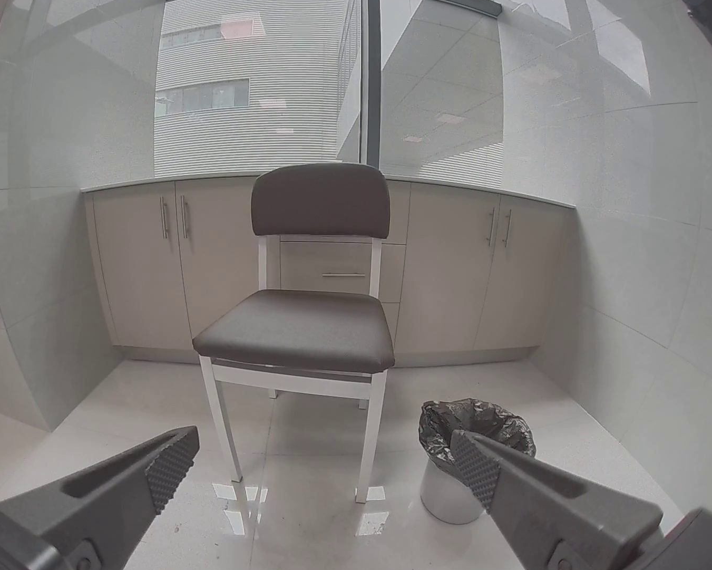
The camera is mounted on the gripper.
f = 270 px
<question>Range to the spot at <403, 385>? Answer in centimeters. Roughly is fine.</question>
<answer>Maybe 108 centimeters.</answer>
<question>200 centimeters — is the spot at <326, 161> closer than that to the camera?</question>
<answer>Yes</answer>
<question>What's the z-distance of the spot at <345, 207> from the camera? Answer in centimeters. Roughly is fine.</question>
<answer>Somewhere near 73 centimeters.</answer>
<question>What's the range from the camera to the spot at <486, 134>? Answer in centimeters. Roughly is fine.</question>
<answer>The camera is 142 centimeters from the spot at <486, 134>.</answer>
